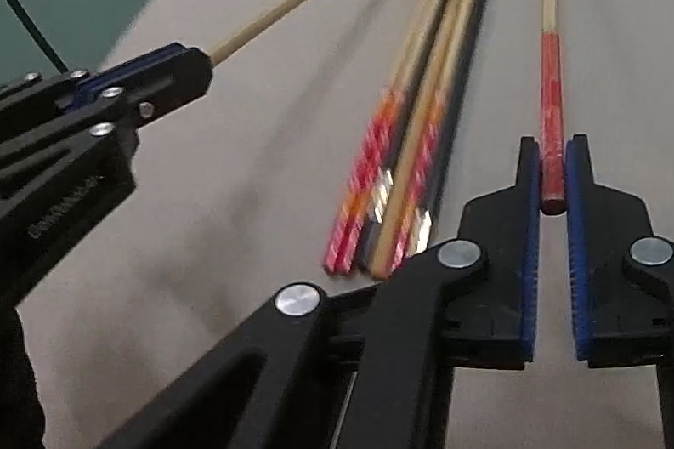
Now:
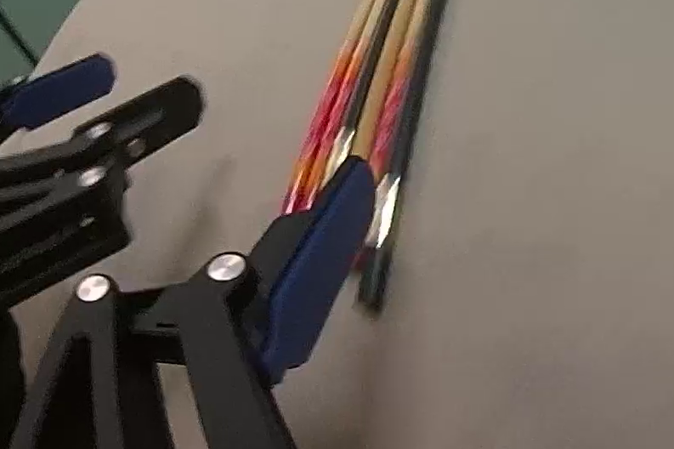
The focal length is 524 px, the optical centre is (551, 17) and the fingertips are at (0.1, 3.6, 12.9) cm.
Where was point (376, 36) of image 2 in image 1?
[413, 84]
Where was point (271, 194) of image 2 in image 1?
[317, 234]
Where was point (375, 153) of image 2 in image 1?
[412, 191]
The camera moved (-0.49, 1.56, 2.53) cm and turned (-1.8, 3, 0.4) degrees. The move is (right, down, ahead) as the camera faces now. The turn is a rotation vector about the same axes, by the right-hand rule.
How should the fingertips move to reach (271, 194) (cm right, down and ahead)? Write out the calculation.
Match in image 1: (317, 234)
Lens distortion: too large to triangulate
Depth ≈ 14.6 cm
Right of the camera ≈ -9.1 cm
Down from the camera ≈ 5.8 cm
From the fingertips = (right, down, depth) - fingertips = (-9.1, 5.8, 14.6) - (0.1, 3.6, 12.9) = (-9.2, 2.2, 1.7) cm
Between the fingers? no
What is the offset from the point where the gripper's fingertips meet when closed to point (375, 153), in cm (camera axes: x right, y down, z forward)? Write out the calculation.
Match in image 1: (412, 191)
Lens distortion: too large to triangulate
Depth ≈ 15.1 cm
Right of the camera ≈ -5.4 cm
Down from the camera ≈ 4.2 cm
From the fingertips = (right, down, depth) - fingertips = (-5.4, 4.2, 15.1) - (0.1, 3.6, 12.9) = (-5.5, 0.6, 2.2) cm
Between the fingers? no
